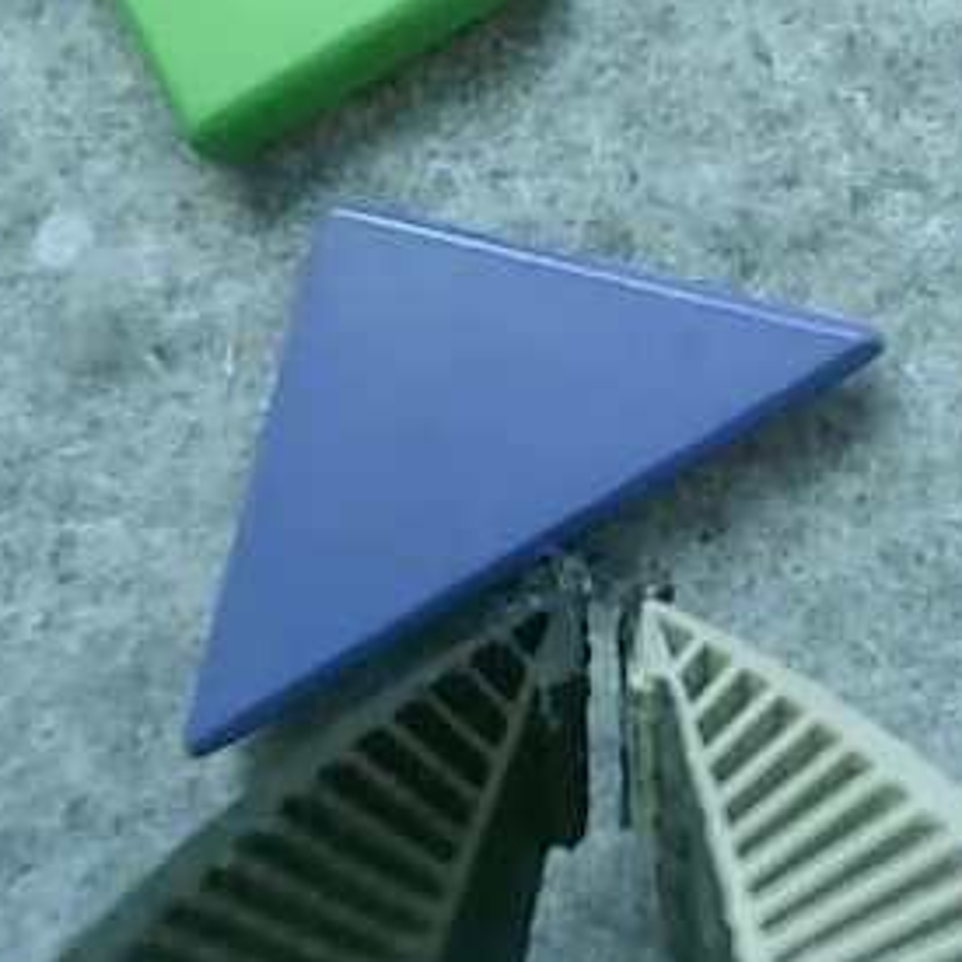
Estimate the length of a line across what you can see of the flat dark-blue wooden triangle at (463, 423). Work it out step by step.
Physical size ~ 3.3 cm
Endpoints: (339, 210), (540, 554)
Size in pixels = sqrt((540 - 339)**2 + (554 - 210)**2) = 398 px
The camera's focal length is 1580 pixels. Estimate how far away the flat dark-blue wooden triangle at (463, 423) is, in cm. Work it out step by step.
Distance = focal length * physical size / size in pixels = 1580 * 3.3 / 398 = 13.1 cm
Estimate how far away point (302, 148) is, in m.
0.141
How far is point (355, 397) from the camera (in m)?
0.128
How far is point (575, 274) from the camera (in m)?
0.128
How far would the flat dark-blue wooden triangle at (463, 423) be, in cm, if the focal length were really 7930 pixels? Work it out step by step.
Distance = focal length * physical size / size in pixels = 7930 * 3.3 / 398 = 65.8 cm
